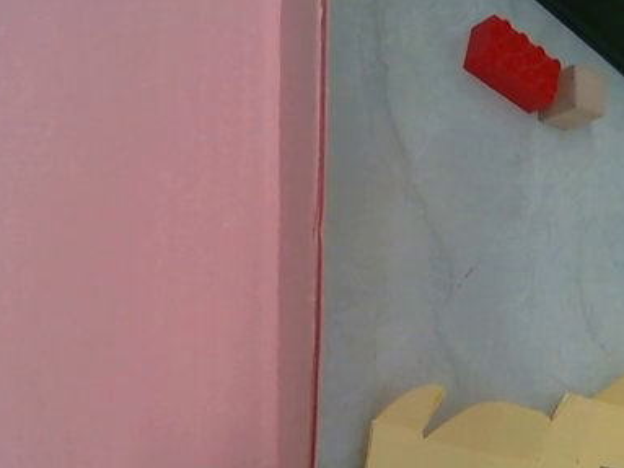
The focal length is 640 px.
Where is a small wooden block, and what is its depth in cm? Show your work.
Location: (579, 103)
Endpoints: (558, 89), (604, 114)
Apparent size = sqrt((604 - 558)^2 + (114 - 89)^2) = 52 px
Real size ≈ 3.6 cm
Depth = focal length * real size / apparent size = 640 * 3.6 / 52 = 44.3 cm
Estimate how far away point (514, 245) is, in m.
0.420
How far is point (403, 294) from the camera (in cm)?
37.2
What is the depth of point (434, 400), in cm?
35.4
